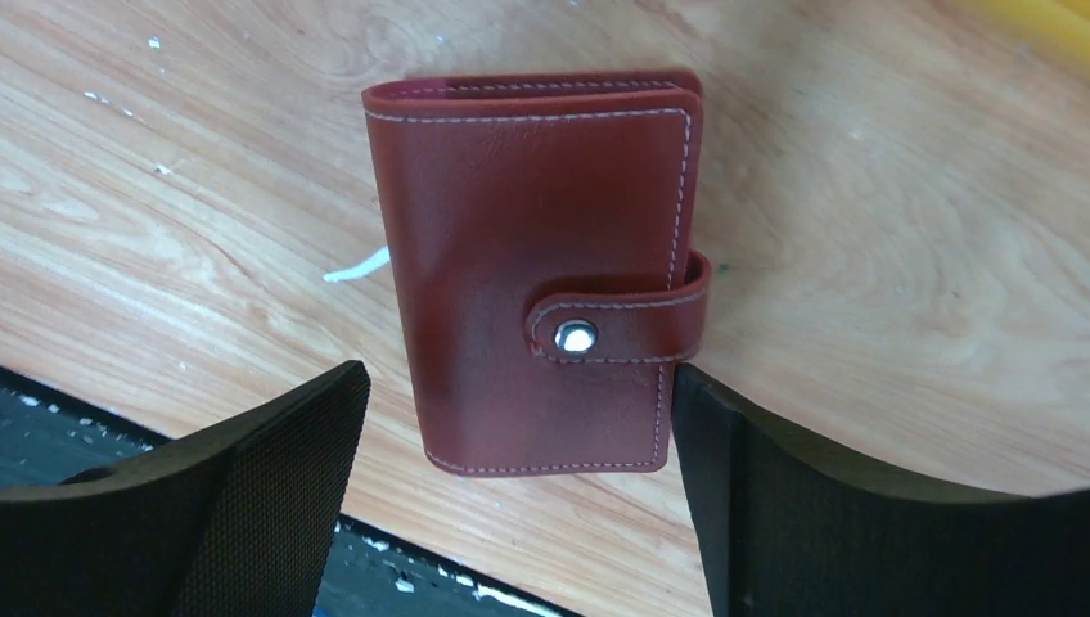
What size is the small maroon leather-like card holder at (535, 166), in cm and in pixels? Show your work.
True size: about 10.1 cm
Edges: (531, 75), (549, 471)
Size in the image = sqrt((549 - 531)^2 + (471 - 75)^2) = 396 px
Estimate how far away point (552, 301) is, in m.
0.122
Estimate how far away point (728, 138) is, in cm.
12.8
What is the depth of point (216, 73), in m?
0.136
